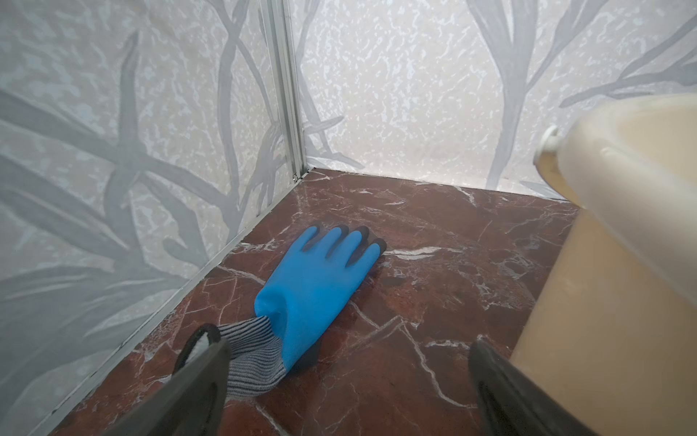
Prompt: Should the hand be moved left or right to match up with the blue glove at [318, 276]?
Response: left

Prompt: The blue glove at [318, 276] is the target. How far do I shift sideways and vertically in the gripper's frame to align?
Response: left by 0.027 m; down by 0.064 m

